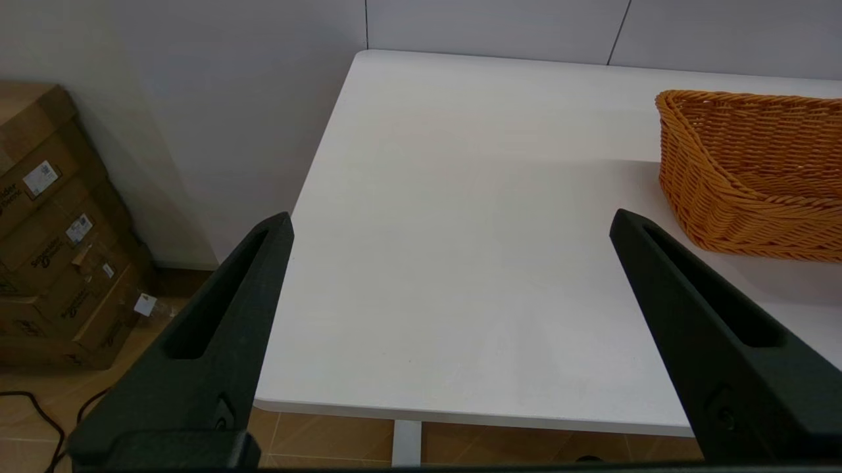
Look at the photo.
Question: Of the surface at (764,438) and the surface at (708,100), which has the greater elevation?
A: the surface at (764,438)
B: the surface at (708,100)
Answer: A

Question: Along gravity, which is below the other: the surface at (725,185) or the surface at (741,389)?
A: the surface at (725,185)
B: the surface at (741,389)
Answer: A

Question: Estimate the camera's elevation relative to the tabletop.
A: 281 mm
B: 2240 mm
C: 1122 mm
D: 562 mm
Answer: A

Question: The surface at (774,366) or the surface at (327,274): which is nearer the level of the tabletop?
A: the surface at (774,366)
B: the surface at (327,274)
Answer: B

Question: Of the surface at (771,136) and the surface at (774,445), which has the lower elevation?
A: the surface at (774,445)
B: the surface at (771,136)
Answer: B

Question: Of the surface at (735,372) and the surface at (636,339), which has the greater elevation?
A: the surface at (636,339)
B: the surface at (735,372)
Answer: B

